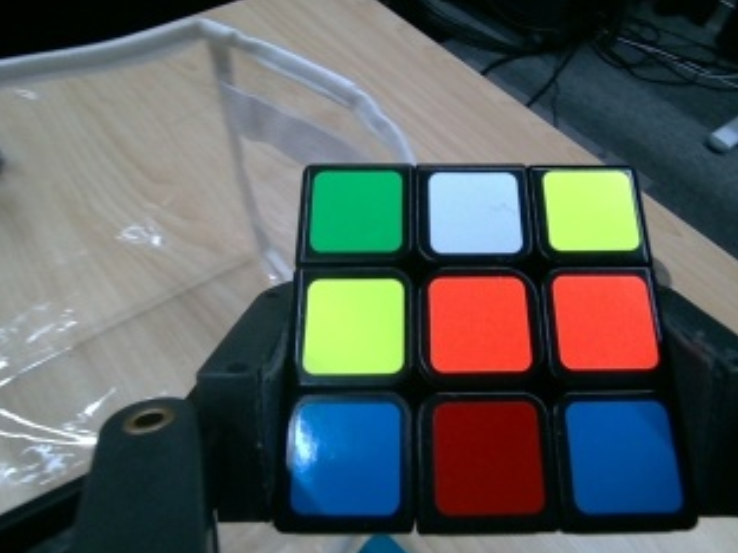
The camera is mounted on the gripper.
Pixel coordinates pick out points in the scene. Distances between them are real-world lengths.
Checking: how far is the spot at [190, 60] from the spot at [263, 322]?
approximately 550 millimeters

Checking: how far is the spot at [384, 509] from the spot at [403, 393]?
approximately 15 millimeters

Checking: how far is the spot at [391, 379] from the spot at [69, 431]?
approximately 337 millimeters

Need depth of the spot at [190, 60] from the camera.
approximately 552 millimeters

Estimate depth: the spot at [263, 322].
approximately 83 millimeters

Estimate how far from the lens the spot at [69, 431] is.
approximately 339 millimeters

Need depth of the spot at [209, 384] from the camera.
approximately 67 millimeters

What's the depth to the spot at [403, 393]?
approximately 74 millimeters

